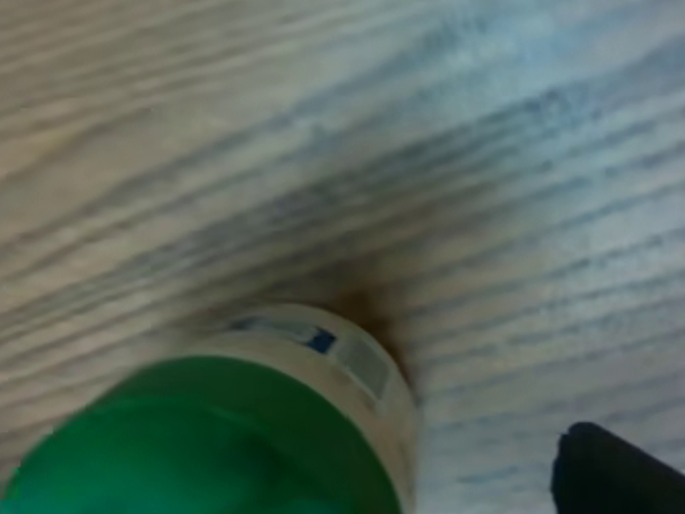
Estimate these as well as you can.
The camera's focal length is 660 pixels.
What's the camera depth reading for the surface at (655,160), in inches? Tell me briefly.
In camera coordinates, the surface at (655,160) has a depth of 6.4in.
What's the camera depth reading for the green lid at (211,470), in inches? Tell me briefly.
In camera coordinates, the green lid at (211,470) has a depth of 3.6in.
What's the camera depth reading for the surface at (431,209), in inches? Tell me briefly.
In camera coordinates, the surface at (431,209) has a depth of 6.7in.
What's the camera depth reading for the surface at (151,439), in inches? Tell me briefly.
In camera coordinates, the surface at (151,439) has a depth of 3.7in.
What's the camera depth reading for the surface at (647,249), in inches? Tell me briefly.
In camera coordinates, the surface at (647,249) has a depth of 6.5in.
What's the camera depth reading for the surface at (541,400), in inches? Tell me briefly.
In camera coordinates, the surface at (541,400) has a depth of 6.8in.
